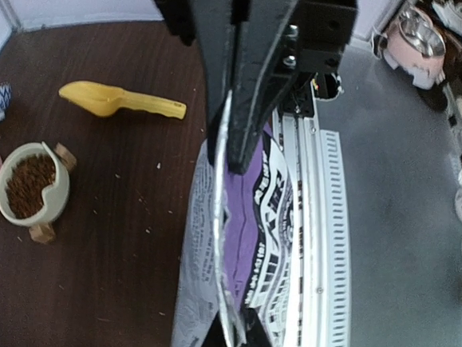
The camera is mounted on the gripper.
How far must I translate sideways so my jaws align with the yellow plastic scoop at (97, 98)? Left 23.1 cm.
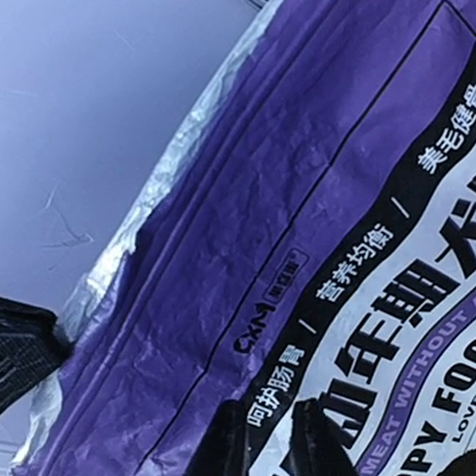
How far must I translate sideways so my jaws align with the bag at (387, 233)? Right 3.8 cm.
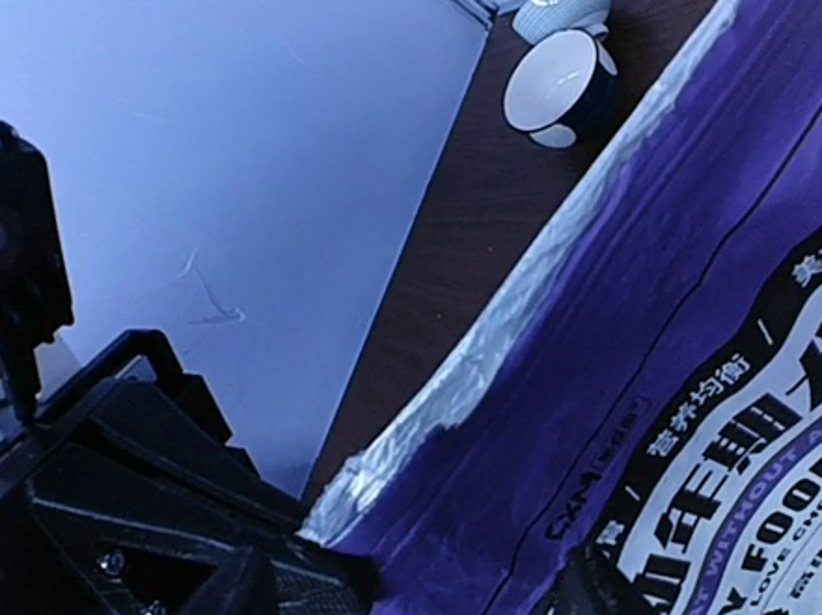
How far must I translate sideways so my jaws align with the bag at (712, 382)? Right 6.9 cm.
